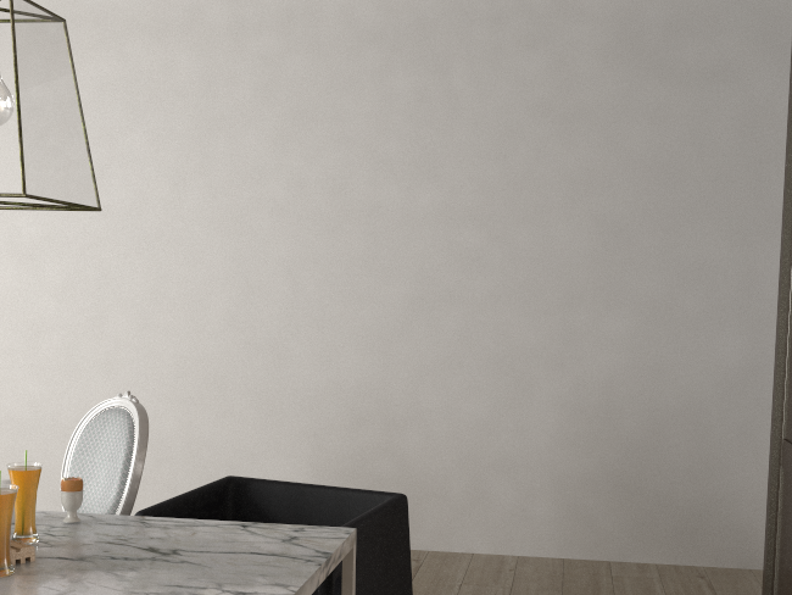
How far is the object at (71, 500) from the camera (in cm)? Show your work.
Opposite edges: (71, 477), (71, 523)
Physical size ≈ 10.4 cm
Apparent size = 523 - 477 = 46 px
Focal length ≈ 1080 px
Depth = focal length · physical size / apparent size = 1080 · 10.4 / 46 = 244.2 cm
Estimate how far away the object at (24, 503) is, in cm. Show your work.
Opposite edges: (24, 464), (24, 543)
Physical size ≈ 16.3 cm
Apparent size = 543 - 464 = 79 px
Depth = focal length · physical size / apparent size = 1080 · 16.3 / 79 = 222.8 cm
